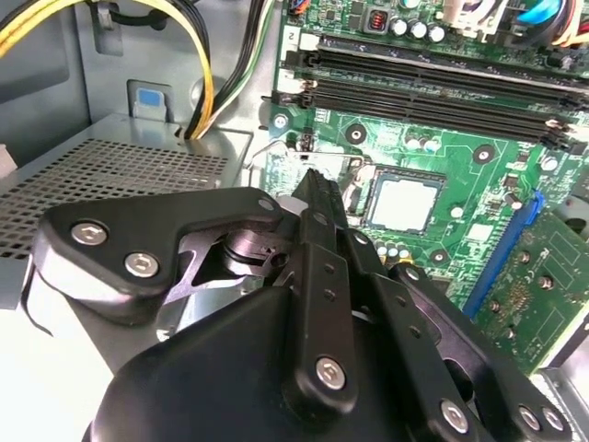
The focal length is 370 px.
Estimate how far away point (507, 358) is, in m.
0.095
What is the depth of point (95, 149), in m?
0.175
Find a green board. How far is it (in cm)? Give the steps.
Location: (528, 319)
Opposite edges: (506, 264), (577, 327)
Apparent size = sqrt((577 - 506)^2 + (327 - 264)^2) = 95 px
Physical size: about 5.6 cm
Distance from the camera = focal length * physical size / apparent size = 370 * 5.6 / 95 = 21.8 cm
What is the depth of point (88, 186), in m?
0.146
